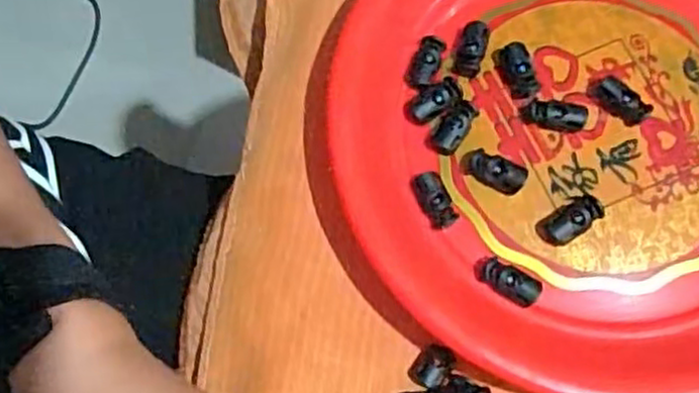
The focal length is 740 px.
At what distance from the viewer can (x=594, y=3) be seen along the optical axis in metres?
0.389

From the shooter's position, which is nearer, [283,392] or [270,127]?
[283,392]

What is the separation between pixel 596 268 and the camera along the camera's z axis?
350mm

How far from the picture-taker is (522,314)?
339mm

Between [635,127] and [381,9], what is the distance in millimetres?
138

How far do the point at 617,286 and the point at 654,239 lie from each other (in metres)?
0.029

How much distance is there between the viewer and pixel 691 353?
0.330 meters

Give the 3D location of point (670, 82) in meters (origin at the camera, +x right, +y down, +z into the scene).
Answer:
(0.160, -0.057, 0.375)

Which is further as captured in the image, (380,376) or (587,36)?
(587,36)

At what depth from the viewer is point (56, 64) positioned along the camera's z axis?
97.2cm

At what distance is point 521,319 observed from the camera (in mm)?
337

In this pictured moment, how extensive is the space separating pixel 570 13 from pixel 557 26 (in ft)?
0.035

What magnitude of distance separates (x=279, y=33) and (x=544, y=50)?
0.141 metres

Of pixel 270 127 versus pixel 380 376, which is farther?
pixel 270 127

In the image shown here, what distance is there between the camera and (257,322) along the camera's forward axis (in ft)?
1.165

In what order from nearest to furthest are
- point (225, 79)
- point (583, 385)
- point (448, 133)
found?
point (583, 385) < point (448, 133) < point (225, 79)

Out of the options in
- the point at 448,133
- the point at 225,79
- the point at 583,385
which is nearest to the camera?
the point at 583,385

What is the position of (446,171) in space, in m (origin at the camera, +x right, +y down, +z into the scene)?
(0.048, -0.012, 0.364)

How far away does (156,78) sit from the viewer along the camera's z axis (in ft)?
3.145

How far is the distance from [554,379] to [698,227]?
0.104 m

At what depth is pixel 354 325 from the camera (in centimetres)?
35.3

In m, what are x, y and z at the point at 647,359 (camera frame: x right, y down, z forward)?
(0.131, 0.071, 0.329)

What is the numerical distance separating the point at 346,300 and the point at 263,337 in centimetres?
4.4
